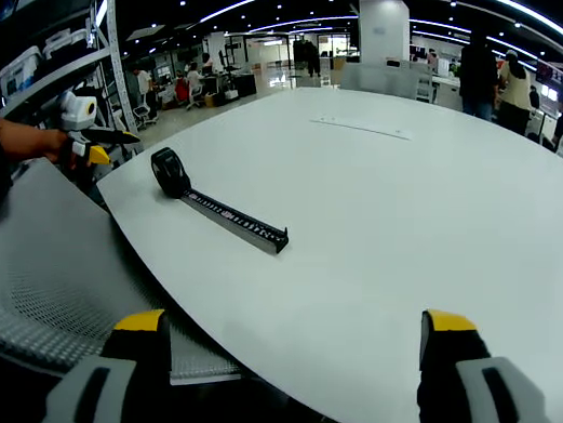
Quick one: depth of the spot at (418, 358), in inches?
about 5.8 in
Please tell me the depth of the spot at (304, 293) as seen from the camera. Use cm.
about 22.5 cm
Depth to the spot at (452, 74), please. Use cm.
about 271.7 cm
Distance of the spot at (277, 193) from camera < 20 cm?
no
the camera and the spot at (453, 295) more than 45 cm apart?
no
